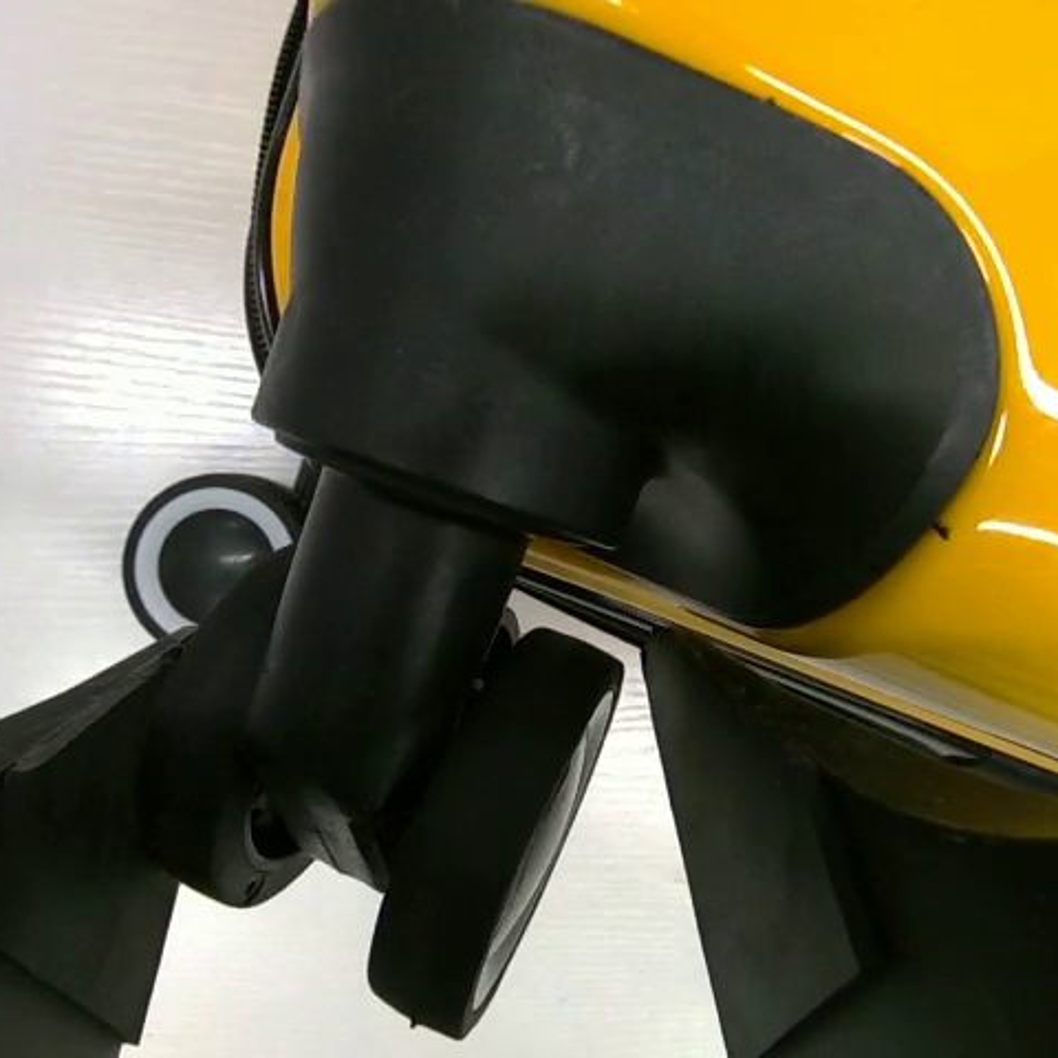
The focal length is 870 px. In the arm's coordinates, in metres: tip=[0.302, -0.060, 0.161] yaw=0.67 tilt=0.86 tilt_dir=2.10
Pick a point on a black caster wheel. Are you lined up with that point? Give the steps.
Black caster wheel: at (497, 849)
Spot straight below the gripper: (435, 635)
Offset right in the picture ~ 0.000 m
Offset up in the picture ~ -0.015 m
Picture right, in the arm's axes = (cos(yaw), sin(yaw)) = (cos(0.67), sin(0.67)) = (0.784, 0.621)
Picture up, in the arm's axes = (-sin(yaw), cos(yaw)) = (-0.621, 0.784)
Move = offset right * picture right + offset up * picture up = 0.000 * (0.784, 0.621) + (-0.015) * (-0.621, 0.784) = (0.009, -0.012) m
Goal = tip + move = (0.302, -0.060) + (0.009, -0.012) = (0.311, -0.072) m
Distance to move = sqrt(0.009**2 + (-0.012)**2) = 0.015 m
Lined up (within 0.02 m)? 0.015 < 0.02, so yes
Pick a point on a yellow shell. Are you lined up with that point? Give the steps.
Yellow shell: at (1015, 199)
Spot straight below the gripper: (435, 635)
Offset right in the picture ~ 0.043 m
Offset up in the picture ~ 0.050 m
Picture right, in the arm's axes = (cos(yaw), sin(yaw)) = (cos(0.67), sin(0.67)) = (0.784, 0.621)
Picture up, in the arm's axes = (-sin(yaw), cos(yaw)) = (-0.621, 0.784)
Move = offset right * picture right + offset up * picture up = 0.043 * (0.784, 0.621) + 0.050 * (-0.621, 0.784) = (0.003, 0.066) m
Goal = tip + move = (0.302, -0.060) + (0.003, 0.066) = (0.305, 0.006) m
Distance to move = sqrt(0.003**2 + 0.066**2) = 0.066 m
Lined up (within 0.02 m)? 0.066 >= 0.02, so no
